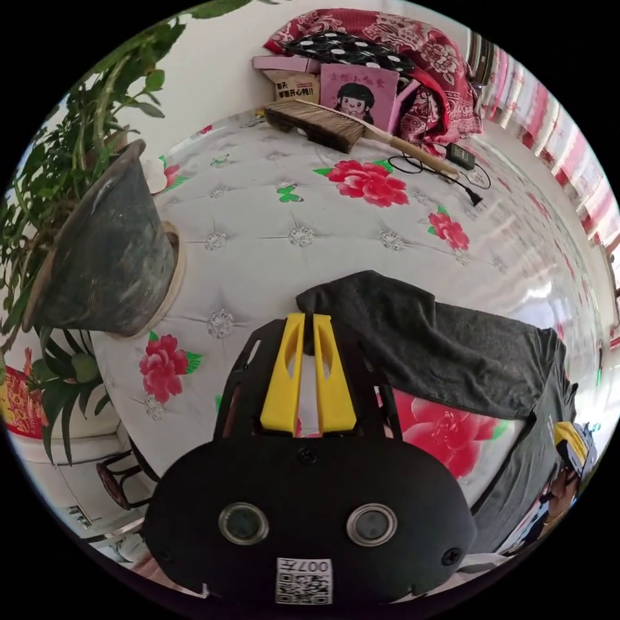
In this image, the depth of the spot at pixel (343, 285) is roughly 188 mm.
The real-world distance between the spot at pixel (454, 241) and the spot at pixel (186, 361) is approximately 396 mm.
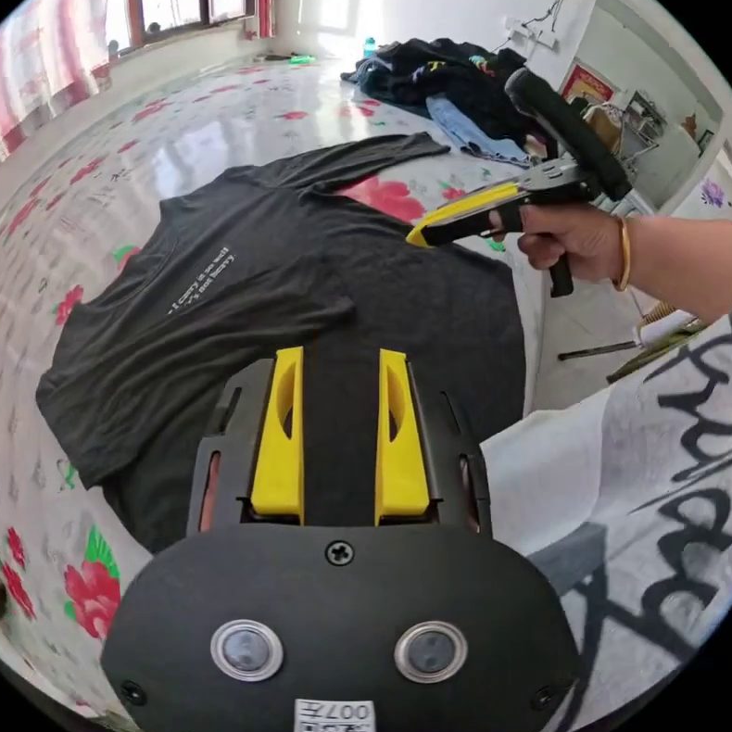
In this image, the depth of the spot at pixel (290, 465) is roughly 70 mm.
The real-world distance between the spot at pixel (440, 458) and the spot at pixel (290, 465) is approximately 45 mm.
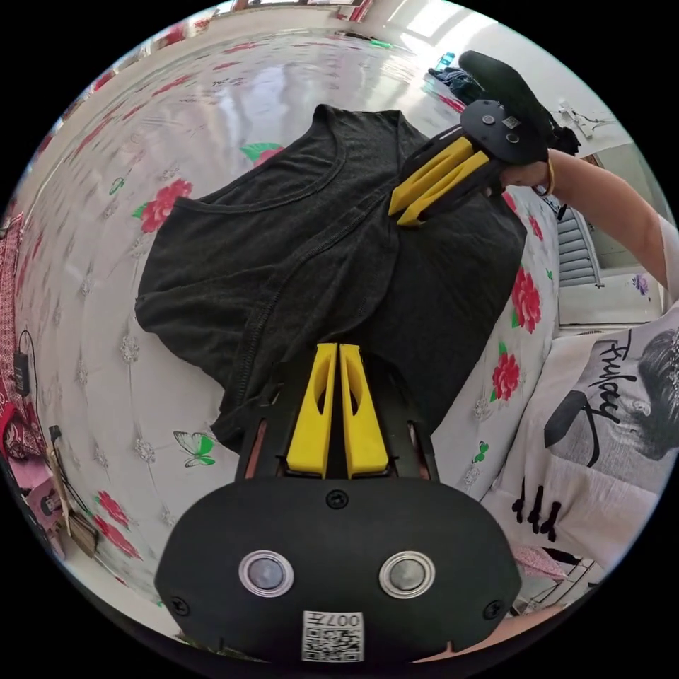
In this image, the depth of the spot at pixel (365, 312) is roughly 190 mm.
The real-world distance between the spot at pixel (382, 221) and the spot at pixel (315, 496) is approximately 246 mm.
